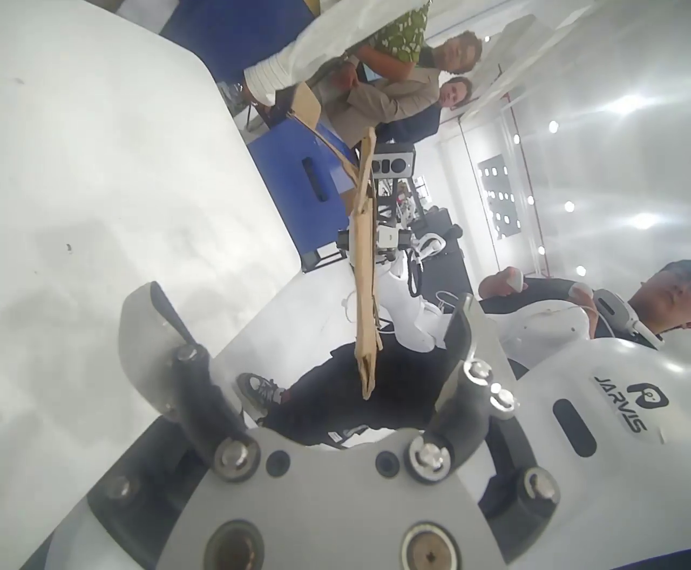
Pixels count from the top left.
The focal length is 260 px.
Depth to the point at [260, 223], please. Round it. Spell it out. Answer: twenty-five inches
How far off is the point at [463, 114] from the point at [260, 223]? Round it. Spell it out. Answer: three hundred nine inches
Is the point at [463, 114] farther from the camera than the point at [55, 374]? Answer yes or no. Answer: yes
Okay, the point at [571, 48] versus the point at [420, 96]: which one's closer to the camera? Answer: the point at [420, 96]
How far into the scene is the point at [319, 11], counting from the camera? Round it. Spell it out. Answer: twenty-five inches
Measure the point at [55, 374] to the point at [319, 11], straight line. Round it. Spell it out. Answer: thirty-six inches
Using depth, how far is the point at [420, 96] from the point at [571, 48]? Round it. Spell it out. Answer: two hundred twenty-nine inches
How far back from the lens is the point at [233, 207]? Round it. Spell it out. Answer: twenty-two inches
